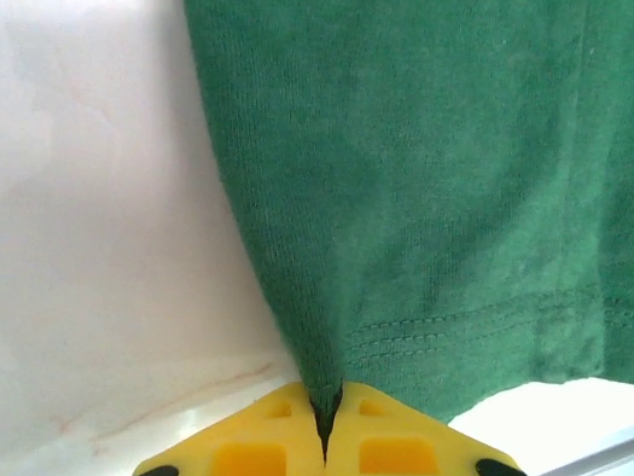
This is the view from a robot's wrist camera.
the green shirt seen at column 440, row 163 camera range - 4.0 inches
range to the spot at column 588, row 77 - 4.3 inches
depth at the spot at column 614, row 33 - 4.3 inches
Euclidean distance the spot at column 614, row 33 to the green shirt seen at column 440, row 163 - 2.1 inches
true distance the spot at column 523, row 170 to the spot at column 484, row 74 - 1.0 inches
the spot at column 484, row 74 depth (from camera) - 3.9 inches
